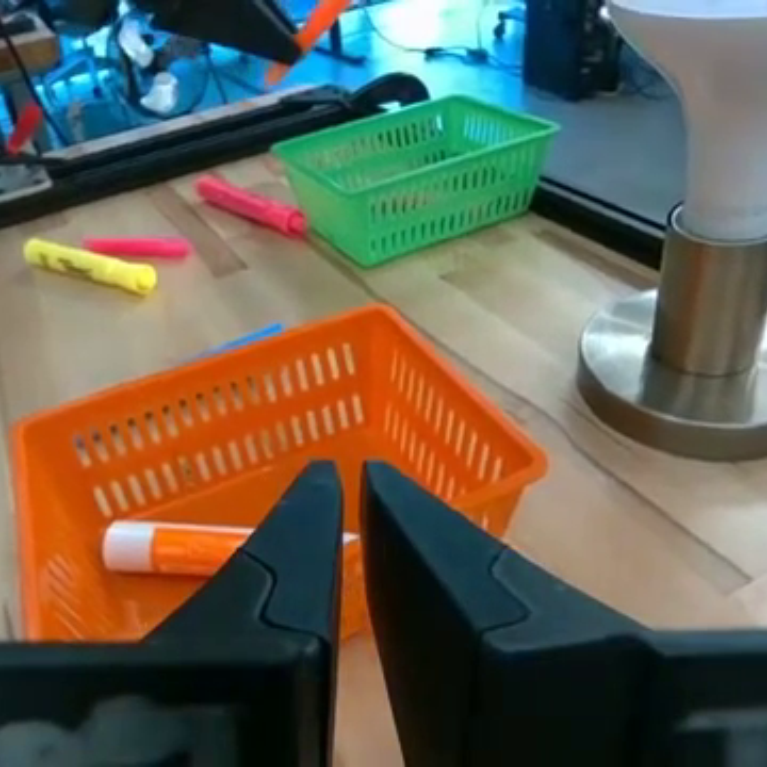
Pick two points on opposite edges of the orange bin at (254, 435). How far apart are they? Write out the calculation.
Physical span ≈ 15.4 cm
Edge pixels: (15, 537), (493, 403)
Span in pixels = sqrt((493 - 15)^2 + (537 - 403)^2) = 496 px
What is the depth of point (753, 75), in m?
0.198
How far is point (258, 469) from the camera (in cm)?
29.0
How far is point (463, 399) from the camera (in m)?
0.232
